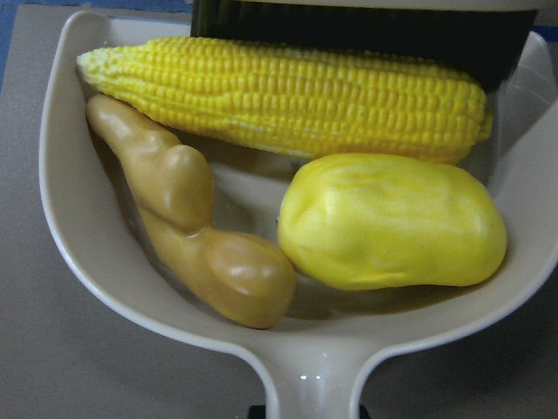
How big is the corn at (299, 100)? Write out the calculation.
True span: about 18.5 cm
Edges: (88, 83), (491, 117)
Span in pixels = sqrt((491 - 88)^2 + (117 - 83)^2) = 404 px
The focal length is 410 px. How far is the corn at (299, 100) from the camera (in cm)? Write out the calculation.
Depth = focal length * true span / span in pixels = 410 * 18.5 / 404 = 18.8 cm
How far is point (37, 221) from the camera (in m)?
0.21
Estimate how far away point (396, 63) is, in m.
0.17
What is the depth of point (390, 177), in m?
0.16
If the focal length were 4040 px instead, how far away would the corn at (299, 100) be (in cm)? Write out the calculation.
Depth = focal length * true span / span in pixels = 4040 * 18.5 / 404 = 185.0 cm
